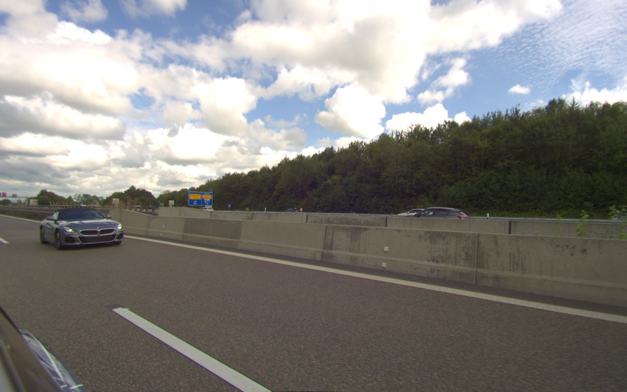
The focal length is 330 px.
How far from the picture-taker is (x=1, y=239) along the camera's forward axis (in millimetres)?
14184

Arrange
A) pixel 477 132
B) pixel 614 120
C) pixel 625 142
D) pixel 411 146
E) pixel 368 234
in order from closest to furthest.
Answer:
pixel 368 234
pixel 625 142
pixel 614 120
pixel 477 132
pixel 411 146

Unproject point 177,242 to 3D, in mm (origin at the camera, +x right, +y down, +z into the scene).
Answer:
(-4978, 1746, 12353)

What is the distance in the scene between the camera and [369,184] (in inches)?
2599

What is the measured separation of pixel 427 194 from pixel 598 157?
72.8 feet

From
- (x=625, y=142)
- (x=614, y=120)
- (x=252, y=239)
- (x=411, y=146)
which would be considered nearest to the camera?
(x=252, y=239)

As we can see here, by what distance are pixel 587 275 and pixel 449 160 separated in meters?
55.5

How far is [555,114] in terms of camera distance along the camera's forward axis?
47238 millimetres

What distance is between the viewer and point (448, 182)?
188 ft

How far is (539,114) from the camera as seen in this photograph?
47.5 metres

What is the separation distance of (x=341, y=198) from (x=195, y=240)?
183 feet

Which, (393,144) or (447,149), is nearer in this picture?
(447,149)

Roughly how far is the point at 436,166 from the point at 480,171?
319 inches

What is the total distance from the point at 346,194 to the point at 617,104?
43.7 metres

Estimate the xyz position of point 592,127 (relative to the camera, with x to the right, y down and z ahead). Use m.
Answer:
(36.81, -8.44, 42.29)

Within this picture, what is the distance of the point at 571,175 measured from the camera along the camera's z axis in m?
38.9

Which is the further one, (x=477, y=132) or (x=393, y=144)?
(x=393, y=144)

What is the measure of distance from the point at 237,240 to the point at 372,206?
52290mm

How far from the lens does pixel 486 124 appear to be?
56.6 meters

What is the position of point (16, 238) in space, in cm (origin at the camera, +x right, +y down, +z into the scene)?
(-1296, 190, 1446)

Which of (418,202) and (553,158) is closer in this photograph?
(553,158)

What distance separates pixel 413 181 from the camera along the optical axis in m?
54.8

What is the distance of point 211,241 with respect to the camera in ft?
37.0
